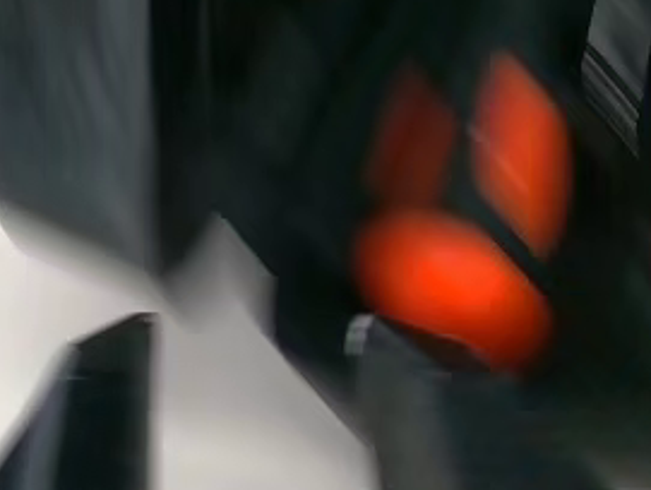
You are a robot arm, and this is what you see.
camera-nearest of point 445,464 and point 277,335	point 445,464
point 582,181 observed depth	12.6 centimeters
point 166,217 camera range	13.1 centimeters
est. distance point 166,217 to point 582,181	5.4 centimeters
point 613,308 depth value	12.1 centimeters
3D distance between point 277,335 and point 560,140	4.3 centimeters
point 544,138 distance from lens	12.5 centimeters
